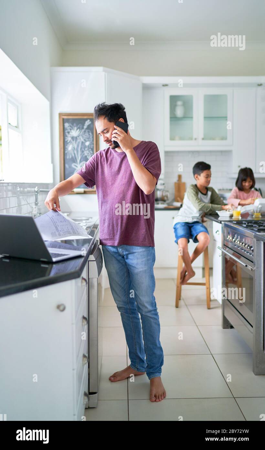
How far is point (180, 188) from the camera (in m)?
4.91
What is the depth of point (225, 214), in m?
3.02
